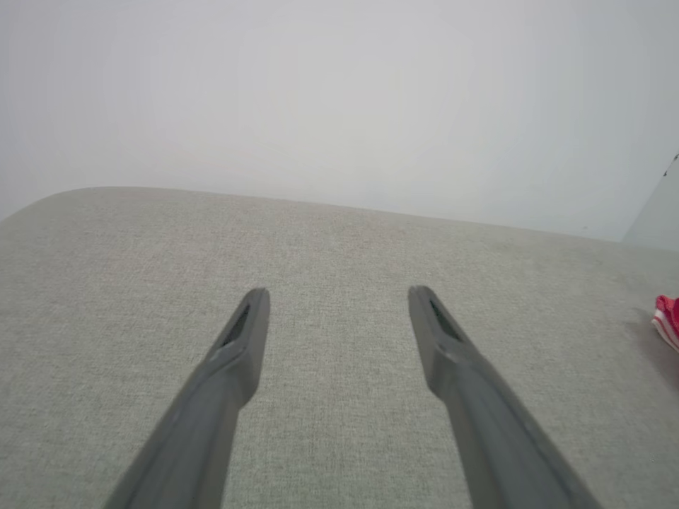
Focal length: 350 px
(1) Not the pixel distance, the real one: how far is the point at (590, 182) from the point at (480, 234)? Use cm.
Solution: 40.2cm.
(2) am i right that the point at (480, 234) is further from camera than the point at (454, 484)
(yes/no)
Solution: Yes.
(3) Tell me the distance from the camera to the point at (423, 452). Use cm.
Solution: 20.1cm.
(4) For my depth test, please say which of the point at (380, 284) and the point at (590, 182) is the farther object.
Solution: The point at (590, 182).
